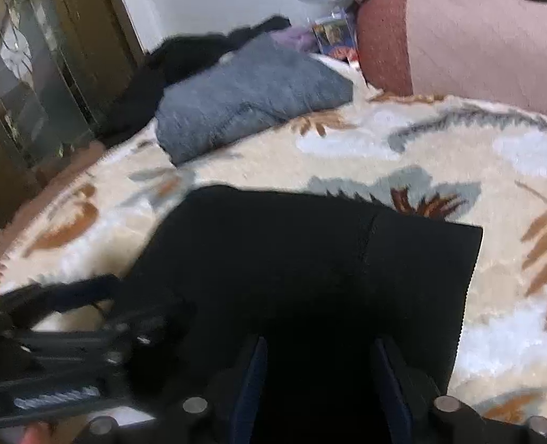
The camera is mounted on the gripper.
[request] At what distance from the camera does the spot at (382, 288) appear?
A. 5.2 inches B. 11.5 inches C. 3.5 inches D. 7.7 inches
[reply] A
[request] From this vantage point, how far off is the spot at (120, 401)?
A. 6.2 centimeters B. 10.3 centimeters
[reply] B
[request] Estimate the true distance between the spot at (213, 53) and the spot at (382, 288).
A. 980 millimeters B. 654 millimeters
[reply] B
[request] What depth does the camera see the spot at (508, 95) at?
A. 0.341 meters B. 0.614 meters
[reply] A
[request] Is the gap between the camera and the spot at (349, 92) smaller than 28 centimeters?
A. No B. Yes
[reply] A
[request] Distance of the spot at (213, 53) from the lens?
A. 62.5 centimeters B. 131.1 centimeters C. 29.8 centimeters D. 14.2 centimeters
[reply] A
